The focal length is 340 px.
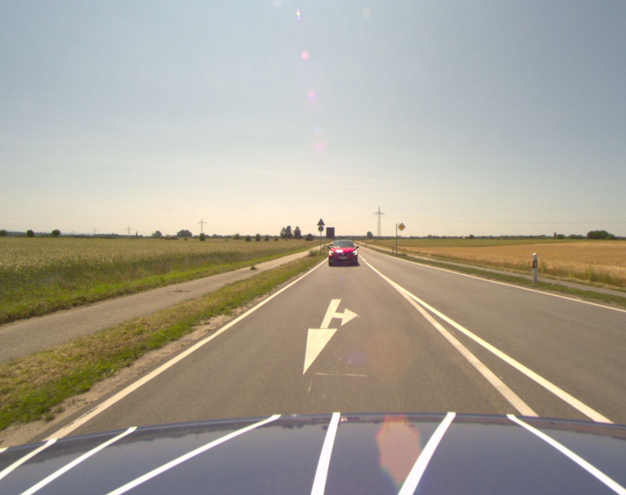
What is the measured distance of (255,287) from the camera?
12.3 metres

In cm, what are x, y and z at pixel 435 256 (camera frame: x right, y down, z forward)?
(1601, 112, 4277)

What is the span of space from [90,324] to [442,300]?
8508 mm

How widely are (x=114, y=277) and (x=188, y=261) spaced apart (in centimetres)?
612

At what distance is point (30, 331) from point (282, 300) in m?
5.58

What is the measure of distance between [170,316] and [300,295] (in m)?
3.78

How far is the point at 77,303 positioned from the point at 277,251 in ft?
116

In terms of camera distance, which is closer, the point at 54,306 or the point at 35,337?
the point at 35,337

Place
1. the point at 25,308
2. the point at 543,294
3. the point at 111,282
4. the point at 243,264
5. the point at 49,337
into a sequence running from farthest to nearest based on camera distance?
1. the point at 243,264
2. the point at 111,282
3. the point at 543,294
4. the point at 25,308
5. the point at 49,337

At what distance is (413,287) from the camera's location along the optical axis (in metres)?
11.1

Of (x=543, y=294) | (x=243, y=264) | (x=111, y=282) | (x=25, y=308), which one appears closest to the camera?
(x=25, y=308)

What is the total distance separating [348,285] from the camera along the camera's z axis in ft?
40.1

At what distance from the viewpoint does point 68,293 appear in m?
11.2

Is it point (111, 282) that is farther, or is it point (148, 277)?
point (148, 277)

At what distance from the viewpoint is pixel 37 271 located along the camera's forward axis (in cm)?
1150

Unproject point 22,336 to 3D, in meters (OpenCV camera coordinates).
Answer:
(-5.83, 1.78, 7.35)

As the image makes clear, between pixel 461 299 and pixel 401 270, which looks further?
pixel 401 270

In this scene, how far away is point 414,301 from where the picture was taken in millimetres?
8781

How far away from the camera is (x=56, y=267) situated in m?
11.9

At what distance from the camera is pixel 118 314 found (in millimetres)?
9233

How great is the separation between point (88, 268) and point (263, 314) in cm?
864

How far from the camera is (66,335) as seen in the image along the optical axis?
7.20 m

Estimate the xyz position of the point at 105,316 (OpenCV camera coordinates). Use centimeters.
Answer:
(-509, 172, 889)
